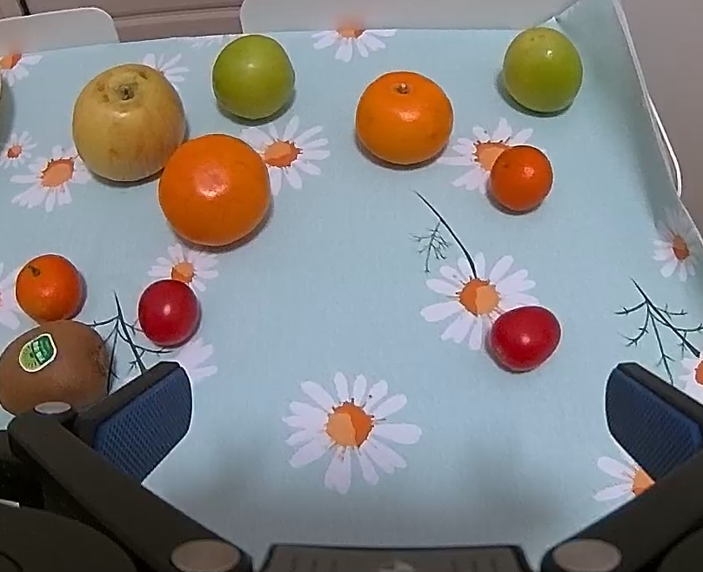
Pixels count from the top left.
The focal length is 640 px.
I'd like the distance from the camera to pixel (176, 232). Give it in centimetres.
Roughly 36.7 centimetres
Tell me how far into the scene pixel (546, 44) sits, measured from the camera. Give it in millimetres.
Roughly 372 millimetres
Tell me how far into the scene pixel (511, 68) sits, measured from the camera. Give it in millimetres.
Roughly 390 millimetres
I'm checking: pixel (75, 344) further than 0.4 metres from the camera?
No
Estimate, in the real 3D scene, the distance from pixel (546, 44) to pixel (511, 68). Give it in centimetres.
Roughly 2.9 centimetres
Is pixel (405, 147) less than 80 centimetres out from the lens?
Yes
